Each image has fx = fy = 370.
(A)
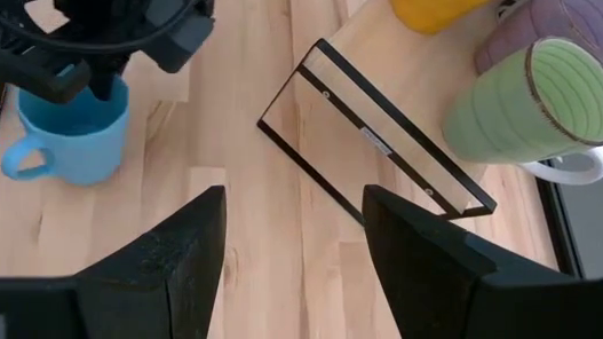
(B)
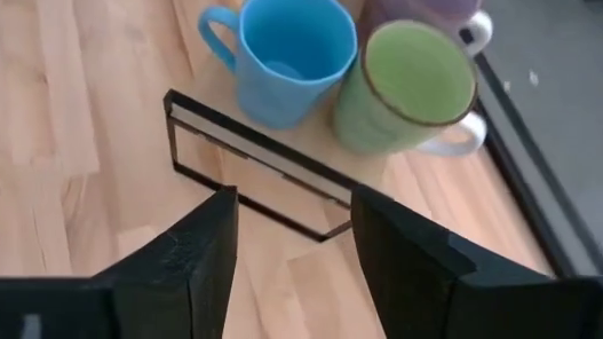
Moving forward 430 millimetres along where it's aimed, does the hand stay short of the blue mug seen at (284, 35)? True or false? false
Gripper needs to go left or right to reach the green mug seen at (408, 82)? Going by the photo, right.
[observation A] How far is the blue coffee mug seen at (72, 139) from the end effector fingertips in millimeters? Distance is 240 millimetres.
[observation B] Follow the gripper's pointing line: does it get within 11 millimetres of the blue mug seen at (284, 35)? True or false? false
